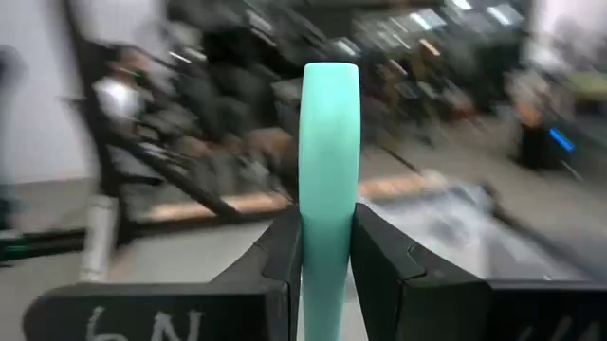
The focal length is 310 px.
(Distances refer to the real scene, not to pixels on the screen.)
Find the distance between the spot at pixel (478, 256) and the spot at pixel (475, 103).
4.81 m.
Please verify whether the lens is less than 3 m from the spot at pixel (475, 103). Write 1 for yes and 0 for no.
0
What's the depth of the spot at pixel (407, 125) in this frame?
4.49 m.
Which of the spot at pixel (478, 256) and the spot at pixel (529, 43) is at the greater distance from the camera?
The spot at pixel (529, 43).
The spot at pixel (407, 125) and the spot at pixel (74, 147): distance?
4.31 m.
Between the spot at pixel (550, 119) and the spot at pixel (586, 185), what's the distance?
0.71 m.
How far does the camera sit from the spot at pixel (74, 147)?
3.55 m.
